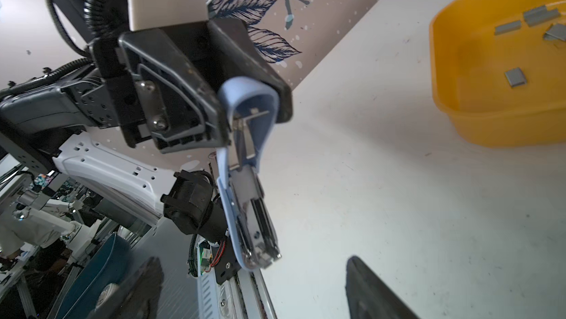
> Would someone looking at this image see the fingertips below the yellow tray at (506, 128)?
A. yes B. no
A
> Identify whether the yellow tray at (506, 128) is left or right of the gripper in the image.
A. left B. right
B
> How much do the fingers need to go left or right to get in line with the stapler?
0.2cm left
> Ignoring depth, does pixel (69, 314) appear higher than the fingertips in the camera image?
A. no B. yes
A
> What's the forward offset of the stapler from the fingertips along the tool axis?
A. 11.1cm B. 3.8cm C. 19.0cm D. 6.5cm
B
